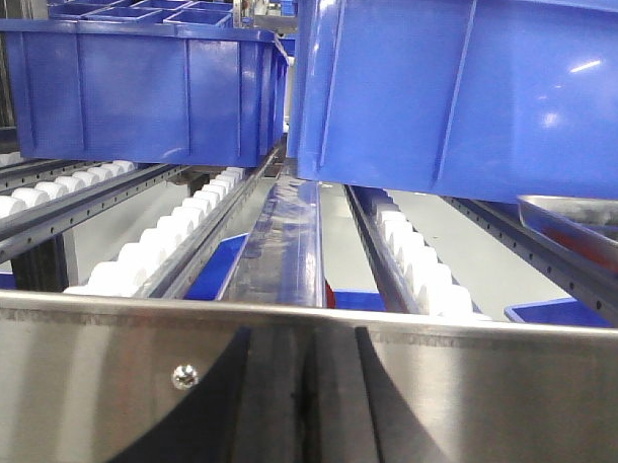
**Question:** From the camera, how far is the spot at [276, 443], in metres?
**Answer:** The spot at [276, 443] sits about 0.074 m away.

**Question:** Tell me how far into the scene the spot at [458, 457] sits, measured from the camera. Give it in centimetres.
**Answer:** It's 16.6 cm away.

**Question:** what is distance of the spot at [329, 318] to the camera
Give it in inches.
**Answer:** I'd estimate 6.1 in.

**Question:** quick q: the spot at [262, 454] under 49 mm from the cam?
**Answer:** nope

